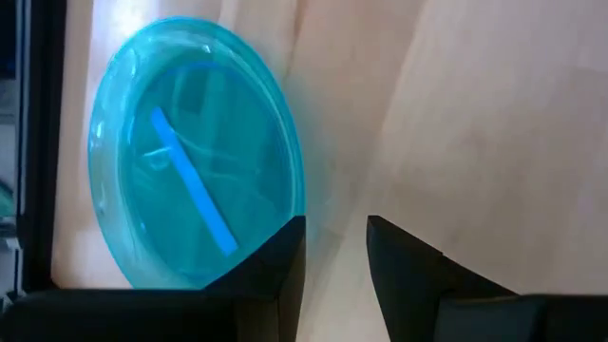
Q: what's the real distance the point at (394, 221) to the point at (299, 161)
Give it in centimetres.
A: The distance is about 5.0 centimetres.
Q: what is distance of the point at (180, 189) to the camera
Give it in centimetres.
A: Estimated at 17.9 centimetres.
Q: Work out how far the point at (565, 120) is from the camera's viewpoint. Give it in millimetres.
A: 97 millimetres.
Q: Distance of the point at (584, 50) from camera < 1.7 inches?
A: no
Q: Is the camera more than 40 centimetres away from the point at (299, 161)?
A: no
